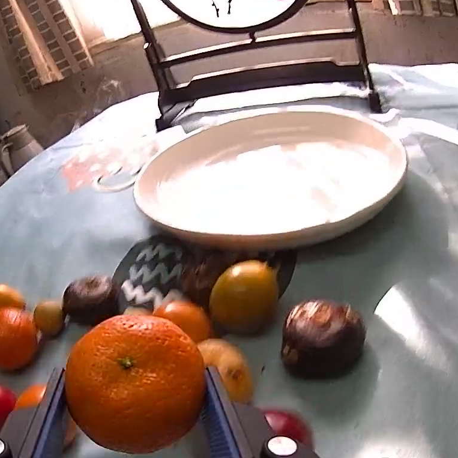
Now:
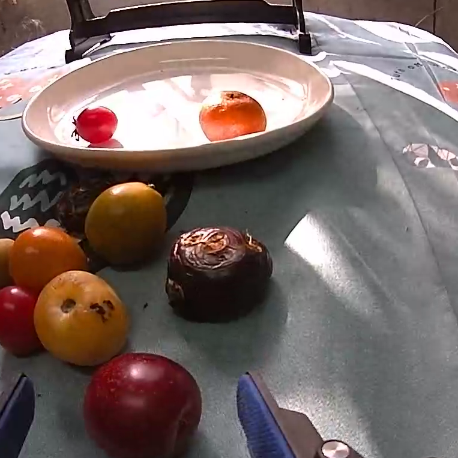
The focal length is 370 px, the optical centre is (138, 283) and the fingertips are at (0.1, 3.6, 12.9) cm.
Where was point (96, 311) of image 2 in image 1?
[232, 375]
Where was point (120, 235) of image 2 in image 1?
[243, 309]
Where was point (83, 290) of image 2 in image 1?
[220, 358]
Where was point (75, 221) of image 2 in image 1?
[199, 295]
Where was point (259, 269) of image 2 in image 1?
[355, 336]
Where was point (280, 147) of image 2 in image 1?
[368, 220]
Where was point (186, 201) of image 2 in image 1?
[291, 275]
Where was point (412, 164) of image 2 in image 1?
out of view
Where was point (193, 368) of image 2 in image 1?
[306, 419]
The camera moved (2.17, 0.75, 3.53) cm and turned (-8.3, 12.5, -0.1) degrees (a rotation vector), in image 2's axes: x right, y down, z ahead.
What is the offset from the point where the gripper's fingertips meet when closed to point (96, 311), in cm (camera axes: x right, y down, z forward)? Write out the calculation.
In image 1: (232, 375)
Lens distortion: too large to triangulate
Estimated depth ≈ 13.6 cm
Right of the camera = (x − centre x) × depth / focal length = (96 − 138) × 13.6 / 370 = -1.5 cm
Down from the camera = (y − centre y) × depth / focal length = (311 − 283) × 13.6 / 370 = 1.0 cm
Offset = (right, down, depth) − fingertips = (-1.5, 1.0, 13.6) − (0.1, 3.6, 12.9) = (-1.6, -2.6, 0.7) cm
If I closed now, would that point be between the fingertips? no
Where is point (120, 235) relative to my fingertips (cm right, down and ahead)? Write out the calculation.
In image 1: (243, 309)
Lens distortion: small
With the camera's turn undone = (243, 309) rotated by (8.3, -12.5, 0.1) degrees = (160, 255)
Disparity in x = 160 − 120 = 40 px
Pixels from centre = 160 − 138 = 22 px
Depth = (focal length × move right − pixels from centre × move ahead) / disparity = (370 × 2.17 − 22 × 3.53) / 40 = (802.9 − 77.66) / 40 = 725.24 / 40 = 18.1 cm
Right of the camera = (x − centre x) × depth / focal length = (120 − 138) × 18.1 / 370 = -0.9 cm
Down from the camera = (y − centre y) × depth / focal length = (235 − 283) × 18.1 / 370 = -2.3 cm
Offset = (right, down, depth) − fingertips = (-0.9, -2.3, 18.1) − (0.1, 3.6, 12.9) = (-1.0, -5.9, 5.2) cm
If I closed now, would that point be between the fingertips? no
